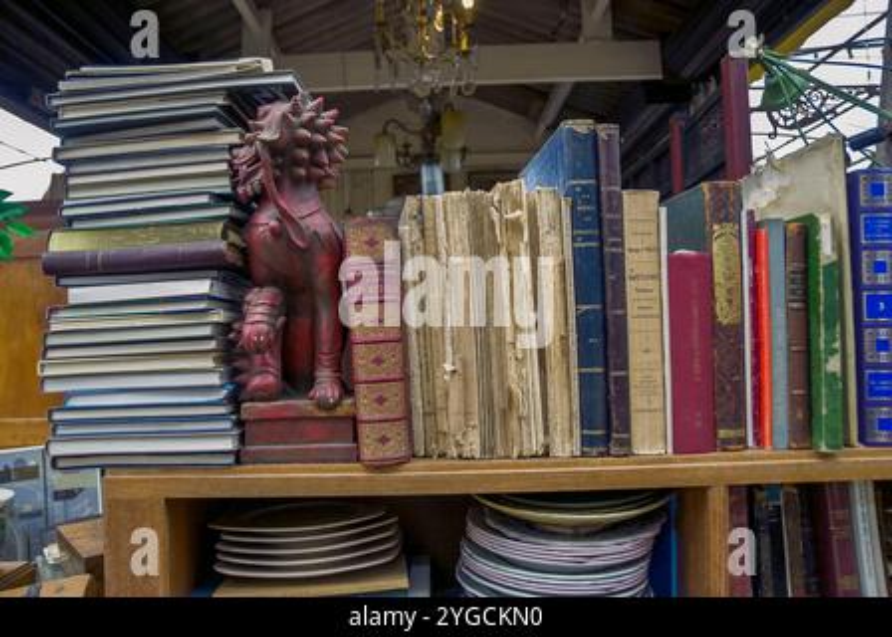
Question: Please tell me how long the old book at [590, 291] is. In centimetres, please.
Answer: 30.2 cm

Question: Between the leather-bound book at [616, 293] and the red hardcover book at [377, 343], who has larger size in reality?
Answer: the leather-bound book

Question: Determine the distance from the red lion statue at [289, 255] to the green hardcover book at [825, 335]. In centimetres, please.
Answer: 50.1 cm

